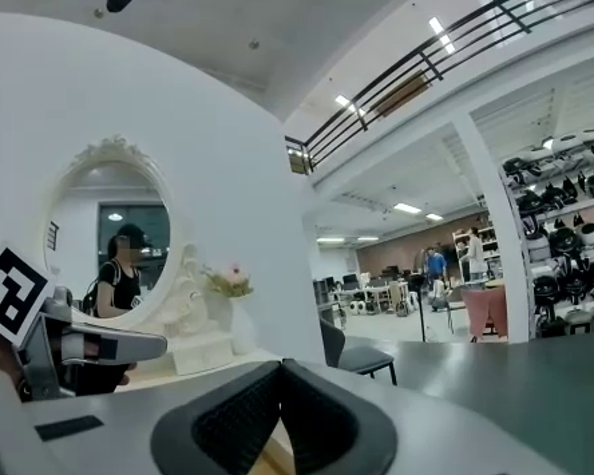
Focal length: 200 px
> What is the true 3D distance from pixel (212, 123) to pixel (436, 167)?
around 3.436 m
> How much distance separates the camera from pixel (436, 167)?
around 2.953 m
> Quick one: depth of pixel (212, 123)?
around 0.886 m
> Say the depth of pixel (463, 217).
around 4.468 m
